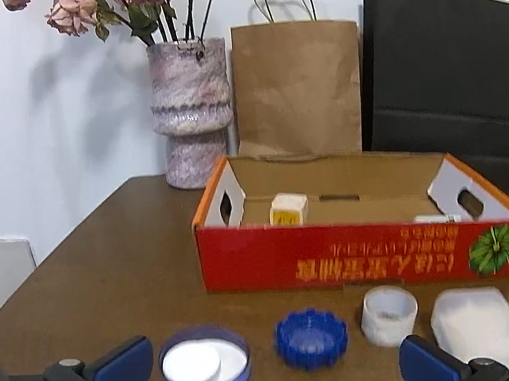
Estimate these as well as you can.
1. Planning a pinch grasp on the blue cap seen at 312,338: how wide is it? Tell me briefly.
The true width of the blue cap seen at 312,338 is 5.4 centimetres.
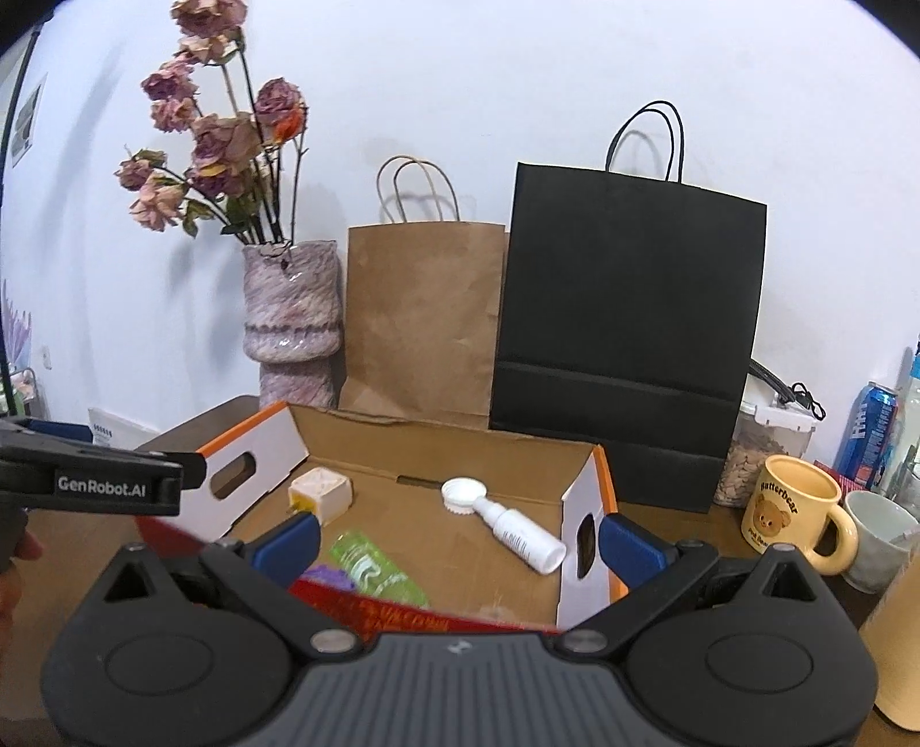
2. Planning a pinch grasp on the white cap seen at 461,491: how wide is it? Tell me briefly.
The true width of the white cap seen at 461,491 is 4.1 centimetres.
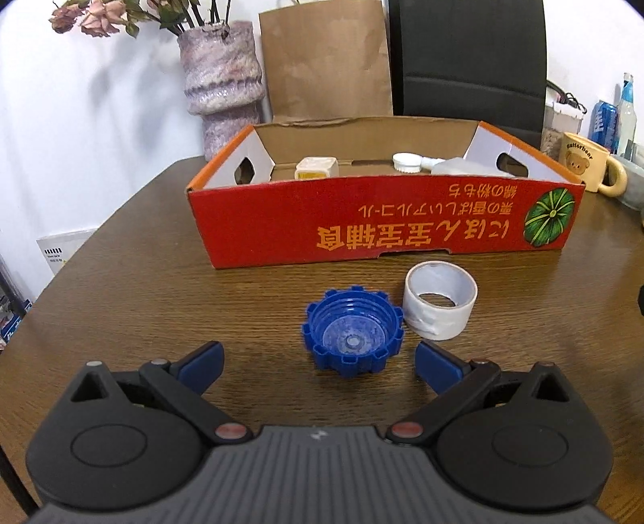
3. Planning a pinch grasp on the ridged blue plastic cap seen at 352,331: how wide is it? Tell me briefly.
The true width of the ridged blue plastic cap seen at 352,331 is 5.2 centimetres.
